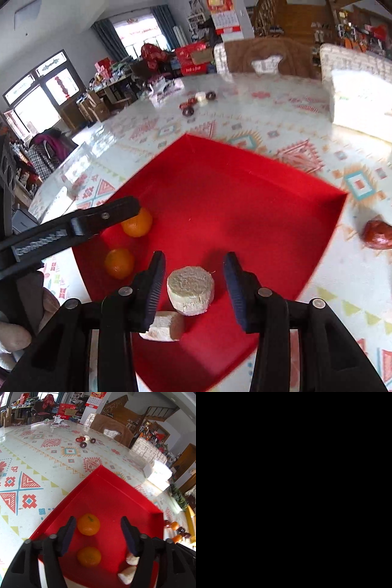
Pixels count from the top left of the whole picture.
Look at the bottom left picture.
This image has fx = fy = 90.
What's the camera's distance to the round tabletop at (x=38, y=455) (centimetres)? The camera is 21.8 cm from the round tabletop at (x=38, y=455).
what depth is the shallow red tray at (x=114, y=497) at
Use centimetres. Roughly 22.5 cm from the viewpoint.
how much farther is the surface at (x=83, y=434) compared to the surface at (x=81, y=460)
Use centimetres. Roughly 17.0 cm farther from the camera.
What is the depth value of the surface at (x=139, y=464) (centimetres)? 47.3 cm.
